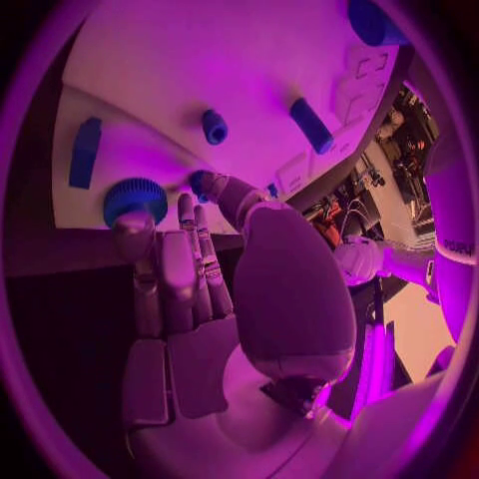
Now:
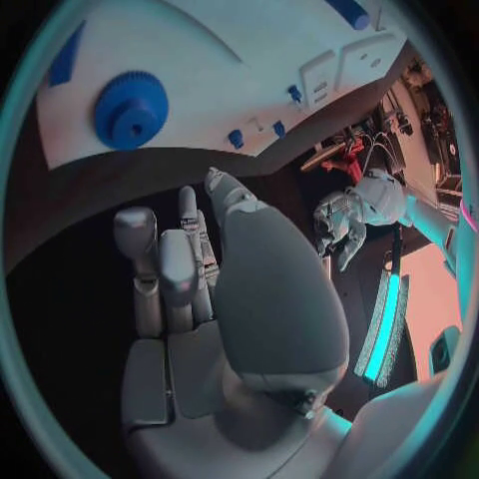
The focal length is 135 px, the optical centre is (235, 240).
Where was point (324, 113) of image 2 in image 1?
[301, 194]
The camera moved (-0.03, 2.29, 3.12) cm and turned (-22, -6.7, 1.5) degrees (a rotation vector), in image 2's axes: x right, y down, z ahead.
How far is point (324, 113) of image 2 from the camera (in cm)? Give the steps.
Same point in image 1: (301, 194)
Lens distortion: too large to triangulate
Estimated depth ≈ 24.9 cm
